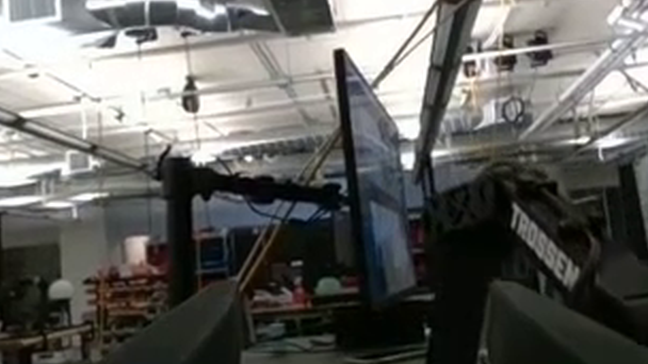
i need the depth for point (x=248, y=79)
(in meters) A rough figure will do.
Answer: The camera is 5.4 meters from point (x=248, y=79).
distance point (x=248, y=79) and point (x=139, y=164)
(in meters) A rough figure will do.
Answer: Approximately 1.1 meters.
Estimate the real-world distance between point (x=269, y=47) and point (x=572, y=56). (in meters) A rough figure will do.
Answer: Best guess: 2.3 meters.
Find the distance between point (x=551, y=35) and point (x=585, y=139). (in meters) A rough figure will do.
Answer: 0.9 meters
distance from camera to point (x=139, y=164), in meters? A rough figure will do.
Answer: Point (x=139, y=164) sits about 5.5 meters away.
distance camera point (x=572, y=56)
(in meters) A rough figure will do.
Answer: 5.3 meters or so.
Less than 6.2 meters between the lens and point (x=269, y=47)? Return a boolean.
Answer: true
